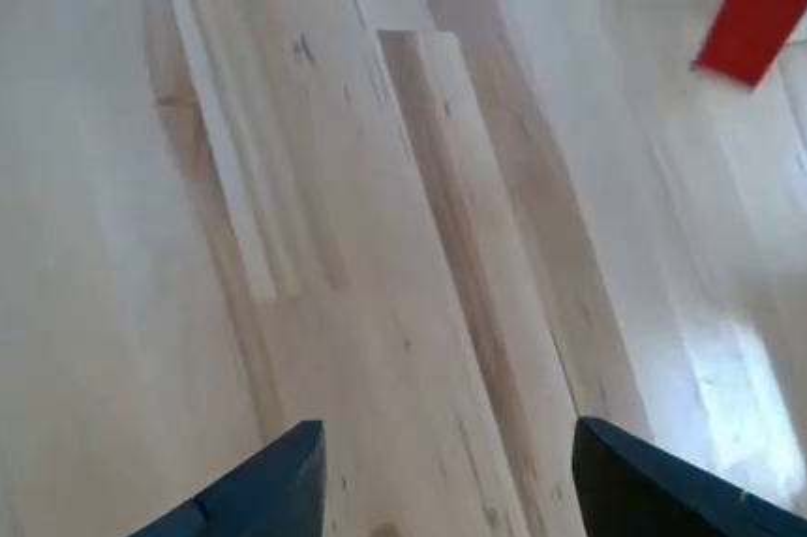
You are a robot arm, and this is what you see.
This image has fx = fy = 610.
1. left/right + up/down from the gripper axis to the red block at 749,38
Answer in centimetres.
right 12.5 / up 8.3
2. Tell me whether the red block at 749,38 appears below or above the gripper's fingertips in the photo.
above
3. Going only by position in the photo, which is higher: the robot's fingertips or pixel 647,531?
the robot's fingertips
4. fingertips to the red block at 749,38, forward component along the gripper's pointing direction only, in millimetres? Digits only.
165
